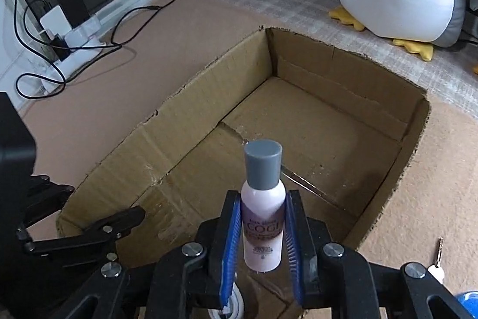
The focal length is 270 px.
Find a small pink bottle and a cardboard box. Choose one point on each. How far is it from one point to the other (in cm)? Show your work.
Small pink bottle: at (262, 189), depth: about 11.0 cm
Cardboard box: at (346, 120), depth: about 23.6 cm
Difference across the image: about 8.4 cm
Depth difference = 23.6 - 11.0 = 12.6 cm
Straight-line distance = sqrt(difference across the image^2 + depth difference^2) = sqrt(8.4^2 + 12.6^2) = 15.1 cm
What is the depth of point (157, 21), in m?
0.407
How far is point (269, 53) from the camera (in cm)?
26.7
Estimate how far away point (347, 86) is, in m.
0.225
